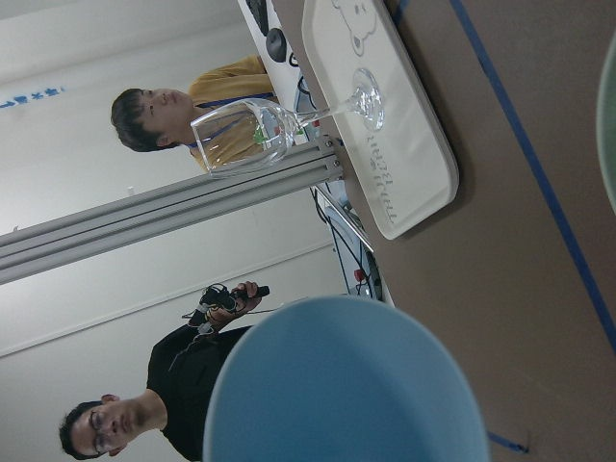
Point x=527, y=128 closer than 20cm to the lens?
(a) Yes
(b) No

b

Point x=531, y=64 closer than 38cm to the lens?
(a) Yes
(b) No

a

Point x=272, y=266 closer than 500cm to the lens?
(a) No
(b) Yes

b

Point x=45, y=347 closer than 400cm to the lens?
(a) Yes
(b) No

a

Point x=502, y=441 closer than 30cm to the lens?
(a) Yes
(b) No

b

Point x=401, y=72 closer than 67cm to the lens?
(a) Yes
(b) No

a

